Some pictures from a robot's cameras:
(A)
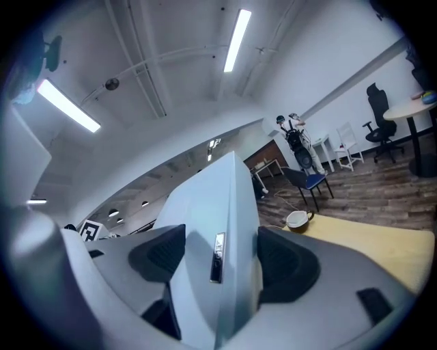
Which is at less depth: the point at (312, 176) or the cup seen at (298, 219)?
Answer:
cup seen at (298, 219)
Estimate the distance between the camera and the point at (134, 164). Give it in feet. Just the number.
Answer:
7.4
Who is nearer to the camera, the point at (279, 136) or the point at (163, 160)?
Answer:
point at (163, 160)
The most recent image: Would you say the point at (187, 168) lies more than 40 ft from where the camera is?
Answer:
No
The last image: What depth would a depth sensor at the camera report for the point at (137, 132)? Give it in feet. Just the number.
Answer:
7.7
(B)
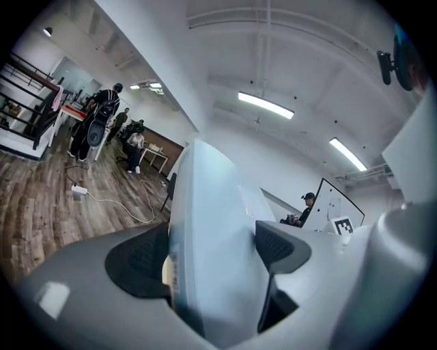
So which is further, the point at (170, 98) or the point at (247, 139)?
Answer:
point at (247, 139)
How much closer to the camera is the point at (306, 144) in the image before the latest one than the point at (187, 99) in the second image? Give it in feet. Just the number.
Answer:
1.9
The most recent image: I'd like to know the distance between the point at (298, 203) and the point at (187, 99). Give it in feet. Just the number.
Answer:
15.1
